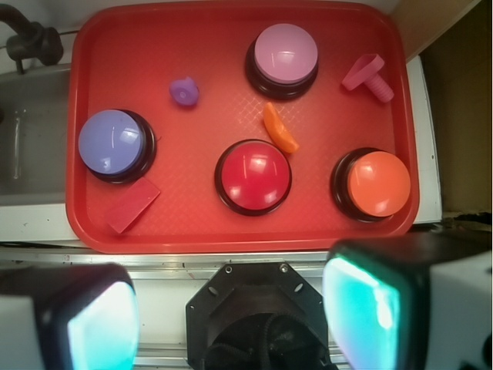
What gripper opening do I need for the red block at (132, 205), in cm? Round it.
3 centimetres
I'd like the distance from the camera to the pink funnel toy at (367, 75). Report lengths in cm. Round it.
27 centimetres
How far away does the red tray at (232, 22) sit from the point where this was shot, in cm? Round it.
31 centimetres
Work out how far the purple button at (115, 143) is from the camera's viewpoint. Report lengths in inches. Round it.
11 inches
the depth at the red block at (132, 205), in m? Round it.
0.29 metres
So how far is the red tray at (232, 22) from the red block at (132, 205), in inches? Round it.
10 inches
